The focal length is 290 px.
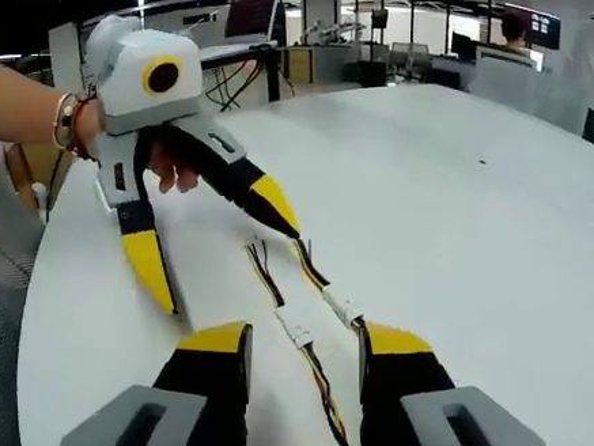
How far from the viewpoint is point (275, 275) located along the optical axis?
0.21 metres

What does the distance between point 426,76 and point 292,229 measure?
4798mm

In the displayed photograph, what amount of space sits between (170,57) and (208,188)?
0.19 meters

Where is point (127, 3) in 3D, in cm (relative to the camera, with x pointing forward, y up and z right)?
(370.4, 427.5, -343.1)

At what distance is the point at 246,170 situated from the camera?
0.20 meters

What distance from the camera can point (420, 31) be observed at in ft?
14.03

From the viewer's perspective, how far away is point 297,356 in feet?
0.52

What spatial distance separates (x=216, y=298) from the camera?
0.20m

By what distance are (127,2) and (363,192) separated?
21.146 ft

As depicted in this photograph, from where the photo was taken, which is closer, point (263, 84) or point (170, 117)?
point (170, 117)

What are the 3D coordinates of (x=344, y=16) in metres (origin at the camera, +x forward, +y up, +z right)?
(5.068, 4.482, 1.047)

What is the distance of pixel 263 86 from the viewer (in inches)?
31.54

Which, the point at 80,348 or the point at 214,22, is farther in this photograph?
the point at 214,22

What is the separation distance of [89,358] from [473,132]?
65.2 cm

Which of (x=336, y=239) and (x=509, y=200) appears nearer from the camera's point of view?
(x=336, y=239)

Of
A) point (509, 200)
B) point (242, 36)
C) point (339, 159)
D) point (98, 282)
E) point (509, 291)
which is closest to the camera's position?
point (509, 291)

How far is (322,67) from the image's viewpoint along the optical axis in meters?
4.31

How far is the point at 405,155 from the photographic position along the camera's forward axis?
38.0 centimetres

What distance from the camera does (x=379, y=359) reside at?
0.09m

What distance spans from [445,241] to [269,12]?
0.59 m

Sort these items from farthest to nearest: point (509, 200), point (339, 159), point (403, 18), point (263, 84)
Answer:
point (403, 18) → point (263, 84) → point (339, 159) → point (509, 200)

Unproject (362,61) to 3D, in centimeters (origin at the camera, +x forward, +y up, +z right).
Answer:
(423.2, 270.5, 110.9)

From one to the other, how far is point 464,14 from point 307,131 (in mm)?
5765
